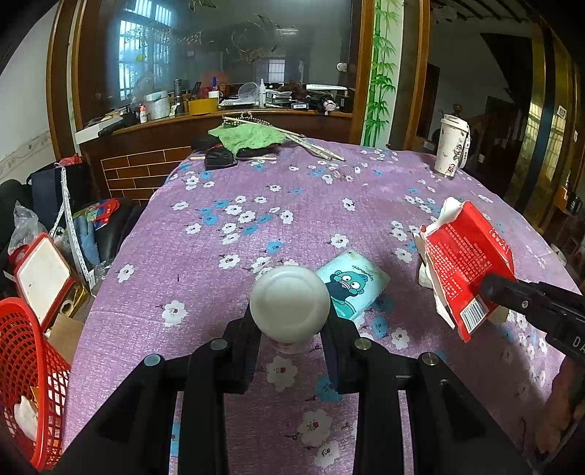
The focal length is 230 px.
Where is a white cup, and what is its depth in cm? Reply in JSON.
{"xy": [289, 299], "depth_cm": 8.0}
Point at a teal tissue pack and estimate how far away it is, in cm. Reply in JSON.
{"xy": [354, 282], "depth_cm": 18.7}
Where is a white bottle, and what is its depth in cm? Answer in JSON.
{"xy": [263, 88], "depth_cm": 63.7}
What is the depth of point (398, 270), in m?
0.227
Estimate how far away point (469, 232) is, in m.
0.121
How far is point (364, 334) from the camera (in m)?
0.167
